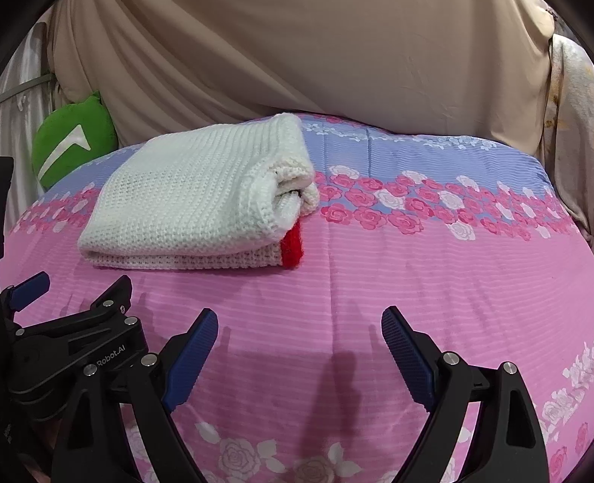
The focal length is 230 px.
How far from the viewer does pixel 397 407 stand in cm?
9.3

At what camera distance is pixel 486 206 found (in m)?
0.24

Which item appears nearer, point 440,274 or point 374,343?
point 374,343

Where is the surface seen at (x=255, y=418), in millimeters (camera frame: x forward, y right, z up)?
(95, -22, -92)

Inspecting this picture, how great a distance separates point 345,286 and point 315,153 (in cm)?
22.8

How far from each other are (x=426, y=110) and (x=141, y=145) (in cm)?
63.3

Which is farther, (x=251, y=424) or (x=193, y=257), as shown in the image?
(x=193, y=257)

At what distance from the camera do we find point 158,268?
0.17 metres

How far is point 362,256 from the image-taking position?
0.18m

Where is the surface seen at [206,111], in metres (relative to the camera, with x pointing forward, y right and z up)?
(0.500, -0.233, 0.335)

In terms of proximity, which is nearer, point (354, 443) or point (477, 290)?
point (354, 443)

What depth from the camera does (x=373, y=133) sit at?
412mm

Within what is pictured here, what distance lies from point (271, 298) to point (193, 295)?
2.24 inches

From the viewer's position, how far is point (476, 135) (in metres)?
0.42

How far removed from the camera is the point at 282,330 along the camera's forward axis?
0.438 feet

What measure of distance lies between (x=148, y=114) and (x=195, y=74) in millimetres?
195

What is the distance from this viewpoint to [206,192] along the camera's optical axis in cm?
16.4

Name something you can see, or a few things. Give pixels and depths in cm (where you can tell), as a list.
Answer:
- garment (193, 203): 15.9 cm
- bed cover (449, 260): 16.9 cm
- pale patterned cloth (574, 128)
